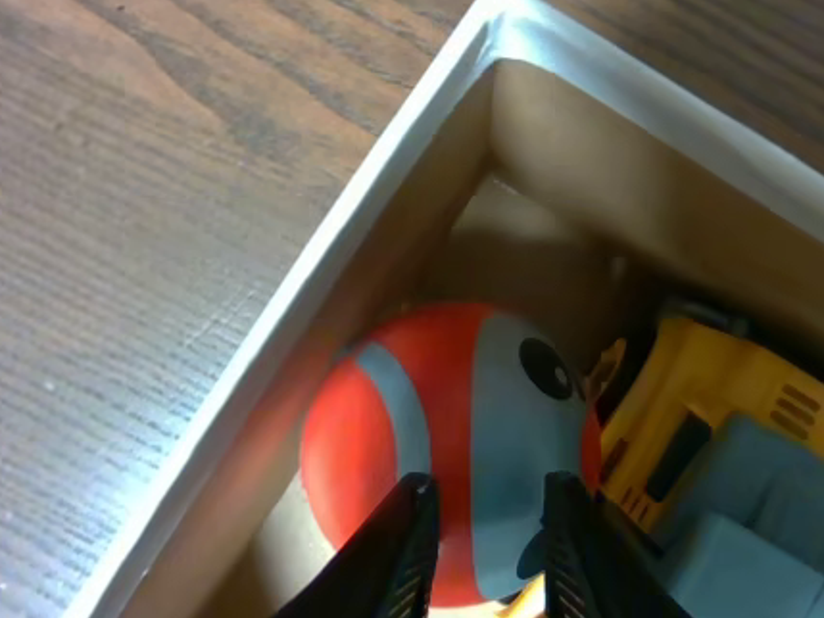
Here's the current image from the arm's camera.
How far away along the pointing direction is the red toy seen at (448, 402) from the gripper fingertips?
Roughly 19 mm.
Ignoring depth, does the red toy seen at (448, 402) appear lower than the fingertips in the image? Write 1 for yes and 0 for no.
0.
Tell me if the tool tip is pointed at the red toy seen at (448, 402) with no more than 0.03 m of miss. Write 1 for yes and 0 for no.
1
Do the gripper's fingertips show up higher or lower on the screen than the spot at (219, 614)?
Higher.
